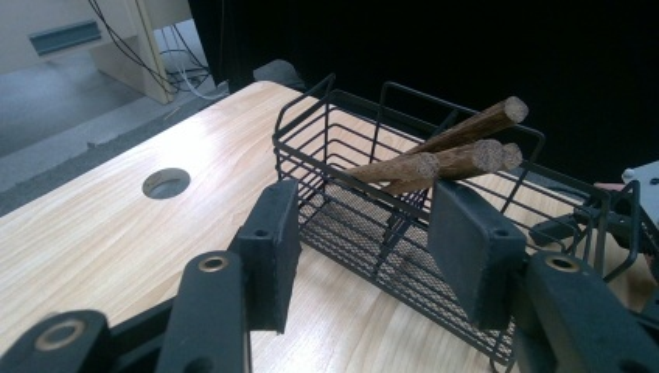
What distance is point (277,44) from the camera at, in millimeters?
approximately 1506 mm
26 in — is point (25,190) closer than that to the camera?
no
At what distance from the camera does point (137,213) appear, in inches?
approximately 13.2 in
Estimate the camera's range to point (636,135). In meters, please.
approximately 0.841 m
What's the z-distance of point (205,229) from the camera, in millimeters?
approximately 326 mm
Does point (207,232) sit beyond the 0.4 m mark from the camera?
no
